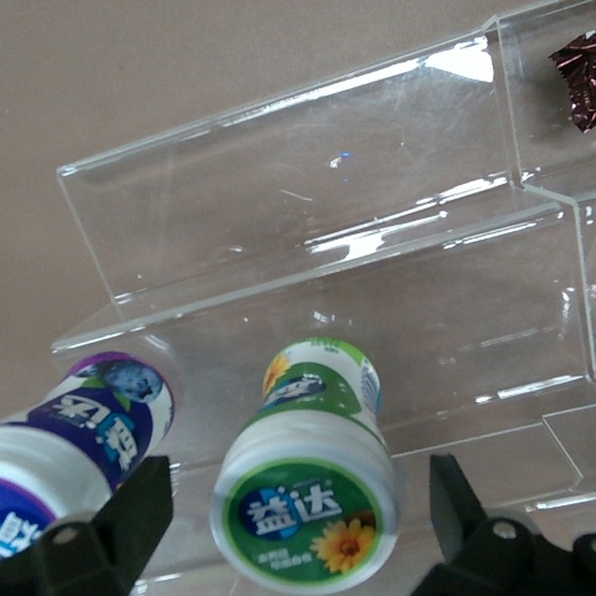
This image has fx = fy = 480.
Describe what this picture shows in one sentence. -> A robot gripper's black fingers are near two white-lidded containers, one with a green label and one with a purple-blue label, on a clear plastic tiered stand, with a shiny dark wrapper at the upper right.
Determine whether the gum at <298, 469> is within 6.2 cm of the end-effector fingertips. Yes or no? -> Yes
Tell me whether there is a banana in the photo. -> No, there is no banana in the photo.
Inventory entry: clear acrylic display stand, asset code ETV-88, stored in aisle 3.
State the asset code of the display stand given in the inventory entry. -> The asset code of the display stand is ETV-88.
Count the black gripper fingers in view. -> Two gripper fingers
